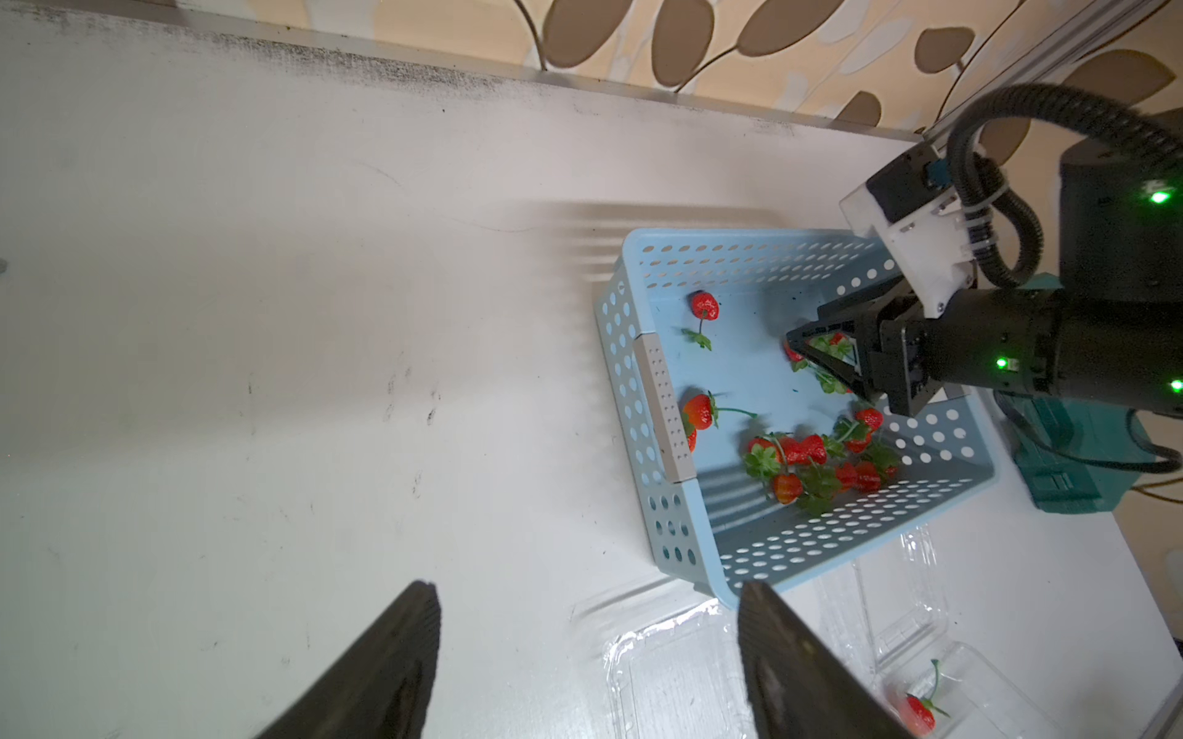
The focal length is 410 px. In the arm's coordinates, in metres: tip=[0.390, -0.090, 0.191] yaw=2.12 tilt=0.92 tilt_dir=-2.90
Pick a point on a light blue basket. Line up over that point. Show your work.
Light blue basket: pixel (770, 550)
Where the gripper would land: (478, 568)
Error right in the image ≈ 0.182 m
Error up in the image ≈ 0.010 m
Image right, in the arm's axes = (cos(yaw), sin(yaw)) = (cos(2.12), sin(2.12)) = (-0.522, 0.853)
Image up, in the arm's axes = (-sin(yaw), cos(yaw)) = (-0.853, -0.522)
Move = error right · image right + error up · image up = 0.182 · (-0.522, 0.853) + 0.010 · (-0.853, -0.522) = (-0.104, 0.150) m
New position = tip + move = (0.390, -0.090) + (-0.104, 0.150) = (0.286, 0.060) m
Length of the move = √((-0.104)² + 0.150²) = 0.183 m
Lined up before the move (within 0.02 m)? 0.183 ≥ 0.02, so no
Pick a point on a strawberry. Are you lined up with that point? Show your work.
Strawberry: pixel (786, 483)
Where the gripper would land: (478, 568)
Error right in the image ≈ 0.232 m
Error up in the image ≈ 0.055 m
Image right, in the arm's axes = (cos(yaw), sin(yaw)) = (cos(2.12), sin(2.12)) = (-0.522, 0.853)
Image up, in the arm's axes = (-sin(yaw), cos(yaw)) = (-0.853, -0.522)
Move = error right · image right + error up · image up = 0.232 · (-0.522, 0.853) + 0.055 · (-0.853, -0.522) = (-0.168, 0.169) m
New position = tip + move = (0.390, -0.090) + (-0.168, 0.169) = (0.222, 0.079) m
Length of the move = √((-0.168)² + 0.169²) = 0.238 m
Lined up (within 0.02 m)? 0.238 ≥ 0.02, so no
